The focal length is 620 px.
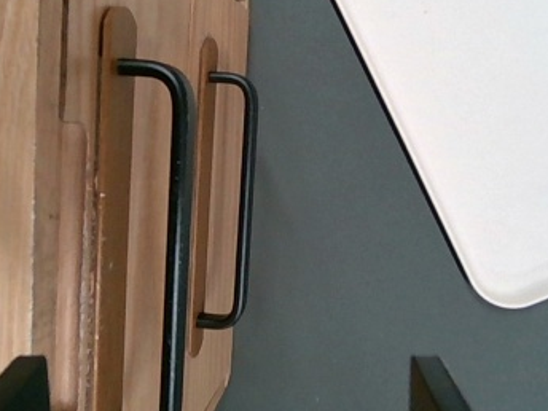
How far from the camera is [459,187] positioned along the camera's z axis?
49.6 cm

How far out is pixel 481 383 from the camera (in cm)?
52.1

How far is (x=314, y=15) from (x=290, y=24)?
21 millimetres

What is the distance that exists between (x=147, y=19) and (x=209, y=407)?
0.322 meters

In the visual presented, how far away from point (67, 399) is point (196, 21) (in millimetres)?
221

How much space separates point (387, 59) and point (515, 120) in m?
0.110

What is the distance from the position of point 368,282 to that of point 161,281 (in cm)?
24.4

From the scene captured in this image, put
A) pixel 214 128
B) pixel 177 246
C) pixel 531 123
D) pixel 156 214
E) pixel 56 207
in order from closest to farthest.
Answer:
1. pixel 56 207
2. pixel 177 246
3. pixel 156 214
4. pixel 214 128
5. pixel 531 123

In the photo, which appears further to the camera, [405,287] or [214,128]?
[405,287]

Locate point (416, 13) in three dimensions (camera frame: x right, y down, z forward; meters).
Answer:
(0.113, -0.153, 0.480)

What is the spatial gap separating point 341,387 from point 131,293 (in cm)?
30.8

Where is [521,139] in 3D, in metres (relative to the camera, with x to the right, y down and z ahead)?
(0.195, -0.053, 0.483)

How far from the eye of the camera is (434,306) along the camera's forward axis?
51.8 cm

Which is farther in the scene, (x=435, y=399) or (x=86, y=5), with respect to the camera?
(x=86, y=5)

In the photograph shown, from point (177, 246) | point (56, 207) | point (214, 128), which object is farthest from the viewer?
point (214, 128)

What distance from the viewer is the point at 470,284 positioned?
0.507m

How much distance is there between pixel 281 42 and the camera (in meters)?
0.502

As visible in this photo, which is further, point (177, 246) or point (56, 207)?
point (177, 246)

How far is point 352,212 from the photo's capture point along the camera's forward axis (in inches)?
20.30

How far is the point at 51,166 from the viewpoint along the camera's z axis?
0.211 metres

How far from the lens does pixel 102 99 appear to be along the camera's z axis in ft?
0.781

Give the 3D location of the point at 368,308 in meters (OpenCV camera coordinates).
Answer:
(0.079, 0.086, 0.527)

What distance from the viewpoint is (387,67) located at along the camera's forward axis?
1.608ft
